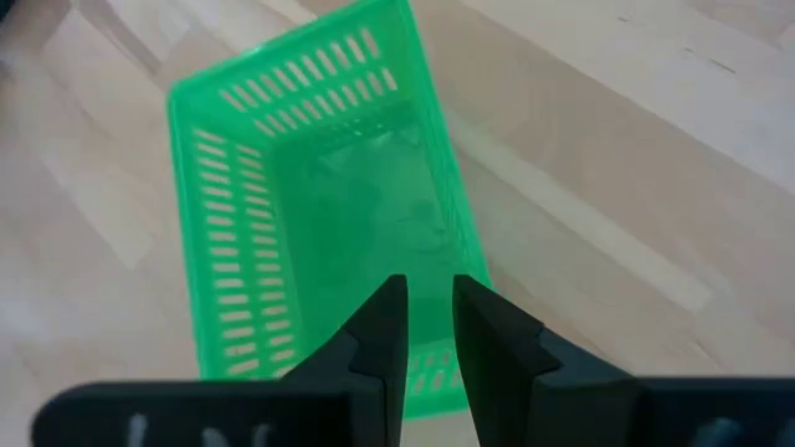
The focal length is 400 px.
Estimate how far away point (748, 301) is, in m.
0.151
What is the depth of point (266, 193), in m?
0.203
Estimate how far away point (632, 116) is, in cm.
17.1
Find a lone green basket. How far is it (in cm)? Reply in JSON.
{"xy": [326, 205], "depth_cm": 19.8}
